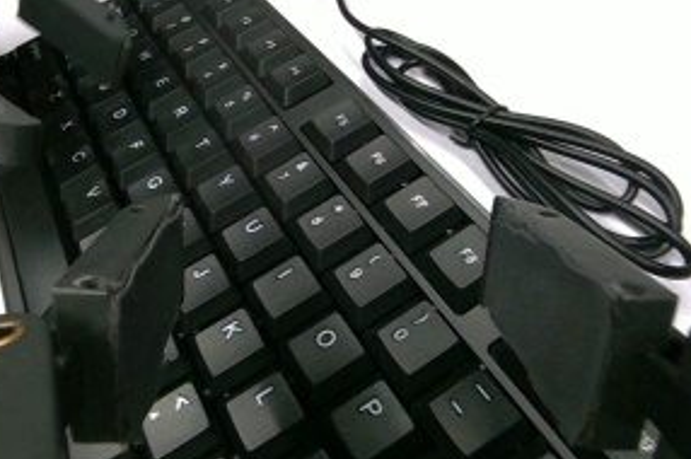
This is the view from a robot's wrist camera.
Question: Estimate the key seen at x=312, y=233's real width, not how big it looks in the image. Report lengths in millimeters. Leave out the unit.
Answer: 17

